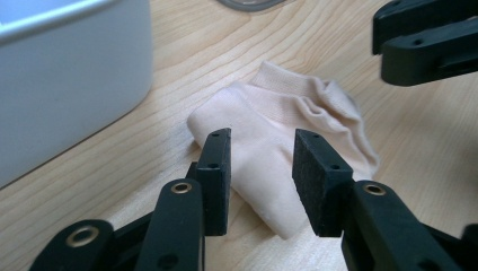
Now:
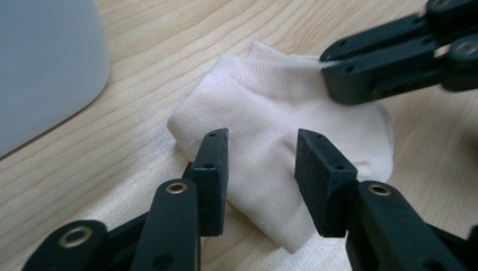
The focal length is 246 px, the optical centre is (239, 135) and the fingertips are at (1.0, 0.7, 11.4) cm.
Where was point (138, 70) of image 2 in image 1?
[173, 79]
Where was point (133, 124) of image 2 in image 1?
[170, 125]
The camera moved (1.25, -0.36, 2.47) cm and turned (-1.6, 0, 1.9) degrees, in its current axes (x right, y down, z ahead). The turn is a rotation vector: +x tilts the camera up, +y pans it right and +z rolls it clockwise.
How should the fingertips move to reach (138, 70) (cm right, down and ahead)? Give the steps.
Match in image 1: (173, 79)
Lens distortion: small
Without the rotation = (173, 79) rotated by (1.6, 0, -1.9) degrees = (171, 74)
Disparity in x = 171 − 138 = 33 px
Pixels from centre = 171 − 239 = -68 px
Depth = (focal length × move right − pixels from centre × move ahead) / disparity = (246 × 1.25 − (-68) × 2.47) / 33 = (307.5 − (-167.96)) / 33 = 475.46 / 33 = 14.4 cm
Right of the camera = (x − centre x) × depth / focal length = (138 − 239) × 14.4 / 246 = -5.9 cm
Down from the camera = (y − centre y) × depth / focal length = (70 − 135) × 14.4 / 246 = -3.8 cm
Offset = (right, down, depth) − fingertips = (-5.9, -3.8, 14.4) − (1.0, 0.7, 11.4) = (-6.9, -4.5, 3.0) cm
If I closed now, would that point be between the fingertips? no
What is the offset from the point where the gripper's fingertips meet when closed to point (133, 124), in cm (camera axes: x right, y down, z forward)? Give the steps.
Match in image 1: (170, 125)
Lens distortion: small
Without the rotation = (170, 125) rotated by (1.6, 0, -1.9) degrees = (169, 120)
Disparity in x = 169 − 133 = 36 px
Pixels from centre = 169 − 239 = -70 px
Depth = (focal length × move right − pixels from centre × move ahead) / disparity = (246 × 1.25 − (-70) × 2.47) / 36 = (307.5 − (-172.9)) / 36 = 480.4 / 36 = 13.3 cm
Right of the camera = (x − centre x) × depth / focal length = (133 − 239) × 13.3 / 246 = -5.7 cm
Down from the camera = (y − centre y) × depth / focal length = (124 − 135) × 13.3 / 246 = -0.6 cm
Offset = (right, down, depth) − fingertips = (-5.7, -0.6, 13.3) − (1.0, 0.7, 11.4) = (-6.7, -1.3, 1.9) cm
If I closed now, would that point be between the fingertips? no
